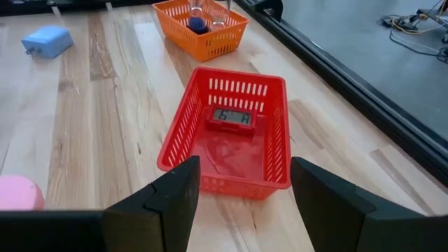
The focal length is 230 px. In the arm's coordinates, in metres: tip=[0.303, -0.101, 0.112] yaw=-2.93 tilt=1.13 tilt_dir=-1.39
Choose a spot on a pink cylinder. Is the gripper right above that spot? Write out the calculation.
Pink cylinder: at (20, 192)
Where the gripper would land: (228, 248)
Error right in the image: about -0.121 m
Error up in the image: about -0.003 m
Image right, in the arm's axes = (cos(yaw), sin(yaw)) = (cos(-2.93), sin(-2.93)) = (-0.978, -0.210)
Image up, in the arm's axes = (-sin(yaw), cos(yaw)) = (0.210, -0.978)
Move = error right * image right + error up * image up = -0.121 * (-0.978, -0.210) + (-0.003) * (0.210, -0.978) = (0.118, 0.028) m
New position = tip + move = (0.303, -0.101) + (0.118, 0.028) = (0.421, -0.073) m
Distance to move = sqrt(0.118^2 + 0.028^2) = 0.121 m
Lined up (within 0.02 m)? 0.121 >= 0.02, so no
